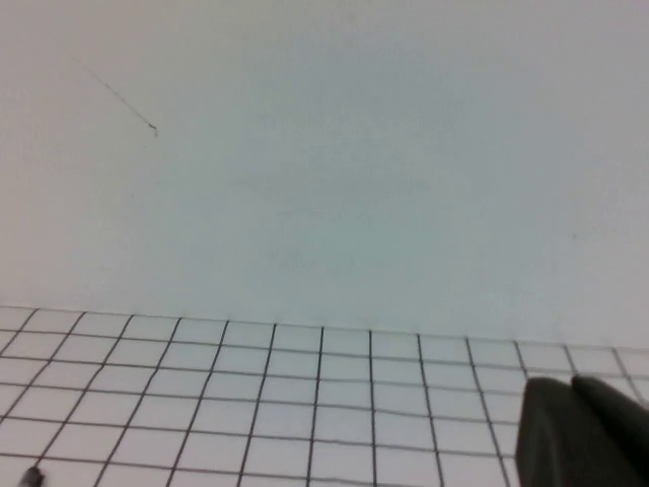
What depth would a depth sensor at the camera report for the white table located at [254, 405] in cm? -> Roughly 58.6cm
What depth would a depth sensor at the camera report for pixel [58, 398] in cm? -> Roughly 56.5cm
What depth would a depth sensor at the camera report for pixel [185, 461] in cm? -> Roughly 51.1cm
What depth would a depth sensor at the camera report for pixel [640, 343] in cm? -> Roughly 69.1cm
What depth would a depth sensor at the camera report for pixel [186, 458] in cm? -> Roughly 51.5cm
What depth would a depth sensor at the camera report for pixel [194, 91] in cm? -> Roughly 56.2cm
